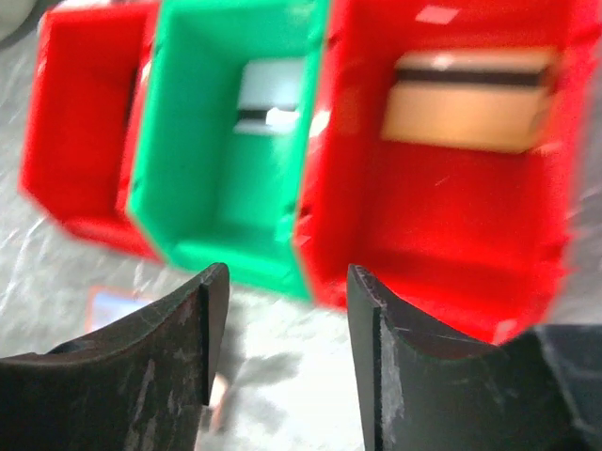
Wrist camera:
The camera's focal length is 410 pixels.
Relative to the gripper, the green bin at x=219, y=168 is on the left.
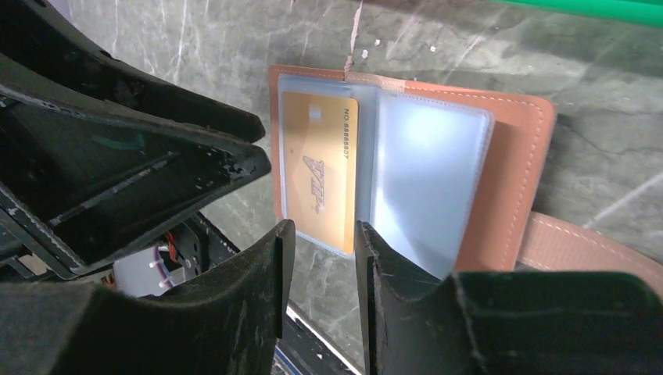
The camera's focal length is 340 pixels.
Relative to the gripper, the card holder at x=385, y=169 is on the right.
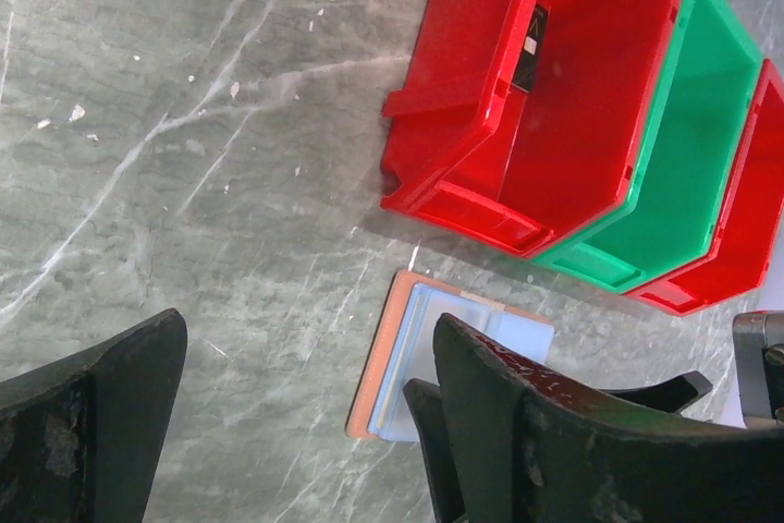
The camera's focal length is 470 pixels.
Relative to the gripper, the green bin at x=652, y=234 is on the right.
